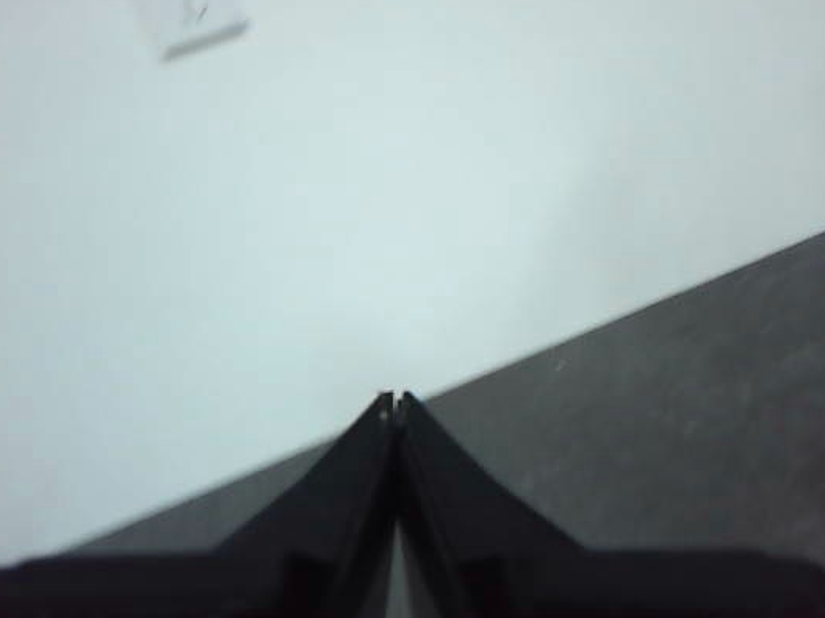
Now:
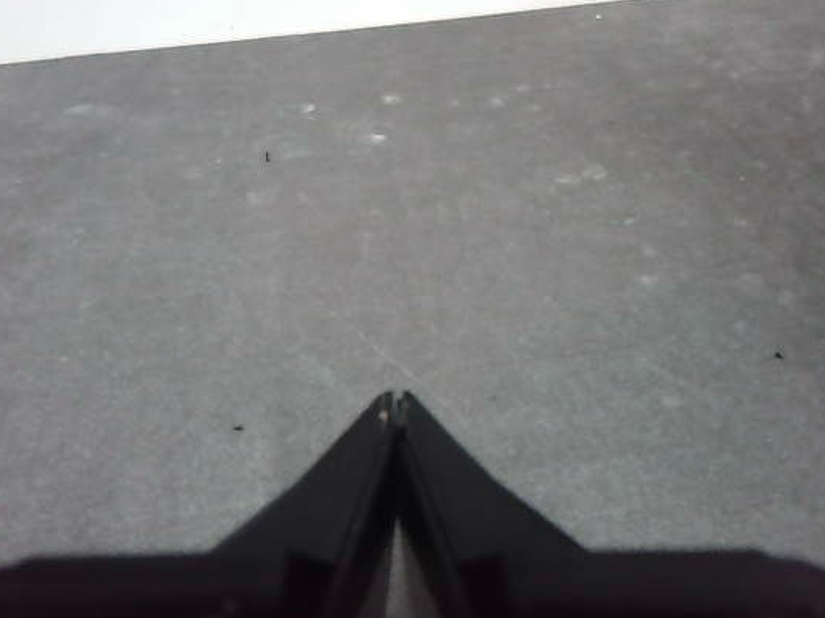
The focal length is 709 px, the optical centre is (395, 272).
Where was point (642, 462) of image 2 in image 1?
out of view
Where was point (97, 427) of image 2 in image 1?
out of view
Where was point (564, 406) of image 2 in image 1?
out of view
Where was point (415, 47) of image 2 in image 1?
hidden
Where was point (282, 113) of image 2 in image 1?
hidden
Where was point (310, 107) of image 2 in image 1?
hidden
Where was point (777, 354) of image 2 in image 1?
out of view
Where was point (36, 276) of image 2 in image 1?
out of view
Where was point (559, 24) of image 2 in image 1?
[513, 391]
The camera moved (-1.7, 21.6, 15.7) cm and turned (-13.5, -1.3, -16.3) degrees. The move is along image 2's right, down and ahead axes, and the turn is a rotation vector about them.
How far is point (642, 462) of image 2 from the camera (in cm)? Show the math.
In image 1: out of view, so can't triangulate
Depth by eye ≈ 25.0 cm
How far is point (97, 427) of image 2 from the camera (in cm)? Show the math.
In image 1: out of view, so can't triangulate
Depth by eye ≈ 28.2 cm
